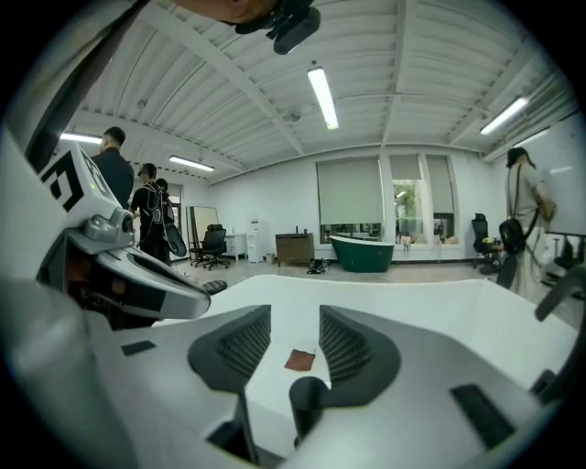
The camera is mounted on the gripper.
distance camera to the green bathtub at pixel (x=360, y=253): 2.27 meters
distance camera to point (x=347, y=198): 3.03 meters
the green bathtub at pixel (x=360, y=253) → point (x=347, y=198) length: 1.41 meters
